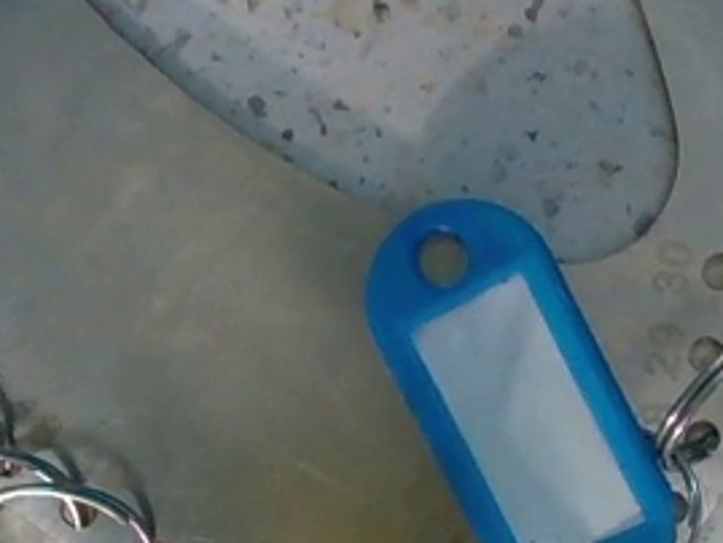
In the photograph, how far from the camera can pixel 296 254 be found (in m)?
0.12

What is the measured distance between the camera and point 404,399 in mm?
118

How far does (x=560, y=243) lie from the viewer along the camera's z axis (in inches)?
4.77

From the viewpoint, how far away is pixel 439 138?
0.399 ft

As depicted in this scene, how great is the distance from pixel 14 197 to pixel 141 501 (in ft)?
0.12

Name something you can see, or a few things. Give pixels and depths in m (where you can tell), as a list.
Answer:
- keyring [6, 149]
- blue tag [517, 431]: 0.114 m

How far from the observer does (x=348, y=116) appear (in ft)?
0.40

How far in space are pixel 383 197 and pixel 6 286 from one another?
1.76 inches

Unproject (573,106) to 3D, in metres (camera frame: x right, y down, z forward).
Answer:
(0.025, -0.019, 0.120)

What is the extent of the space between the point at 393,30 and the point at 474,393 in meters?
0.04

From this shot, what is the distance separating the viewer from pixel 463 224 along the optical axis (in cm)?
11.6

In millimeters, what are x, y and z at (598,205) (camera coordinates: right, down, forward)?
(28, -8, 121)

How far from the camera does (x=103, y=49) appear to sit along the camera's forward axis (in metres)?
0.12

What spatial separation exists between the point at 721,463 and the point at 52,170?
85 mm

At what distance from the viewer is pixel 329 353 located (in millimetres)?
123
